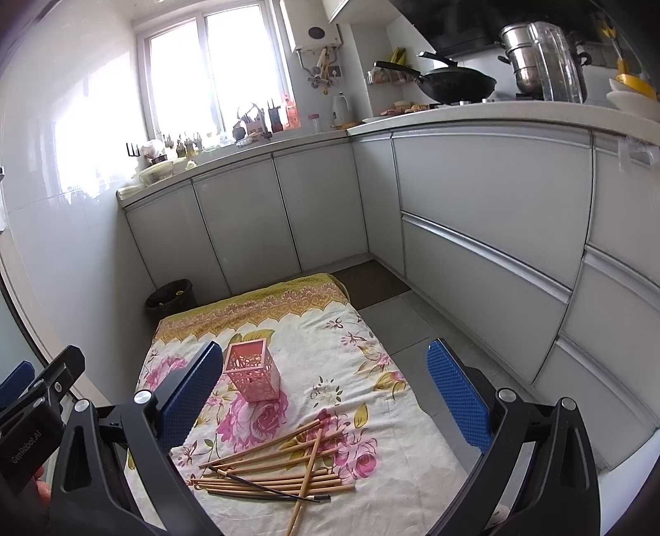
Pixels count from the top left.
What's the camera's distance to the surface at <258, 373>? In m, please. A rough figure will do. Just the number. 0.40
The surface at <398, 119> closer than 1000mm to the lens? Yes
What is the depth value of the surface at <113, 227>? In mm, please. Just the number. 839
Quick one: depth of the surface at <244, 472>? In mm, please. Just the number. 303
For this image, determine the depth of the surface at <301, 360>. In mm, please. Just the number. 526
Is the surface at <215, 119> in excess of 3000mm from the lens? No
